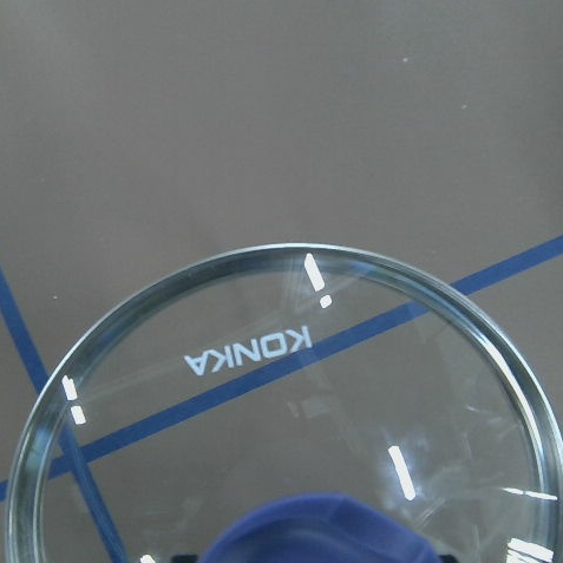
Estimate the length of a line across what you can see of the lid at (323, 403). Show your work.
Real size: about 18.1 cm
Endpoints: (37, 403), (547, 403)
Size in pixels = 547 - 37 = 510 px
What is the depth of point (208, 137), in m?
0.32
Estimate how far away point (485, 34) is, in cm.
32.1
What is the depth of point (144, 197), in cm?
31.7
